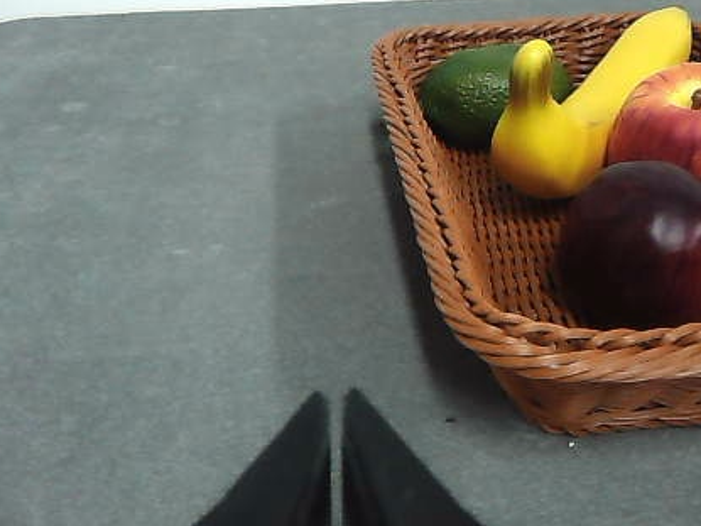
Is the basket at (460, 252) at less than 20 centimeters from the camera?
Nope
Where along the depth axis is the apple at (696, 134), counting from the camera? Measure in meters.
Approximately 0.31 meters
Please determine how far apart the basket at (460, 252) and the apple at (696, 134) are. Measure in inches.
Approximately 5 inches
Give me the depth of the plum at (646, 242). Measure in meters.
Approximately 0.27 meters
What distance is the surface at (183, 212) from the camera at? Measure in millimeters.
Approximately 404 millimeters
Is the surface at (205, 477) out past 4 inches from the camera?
Yep
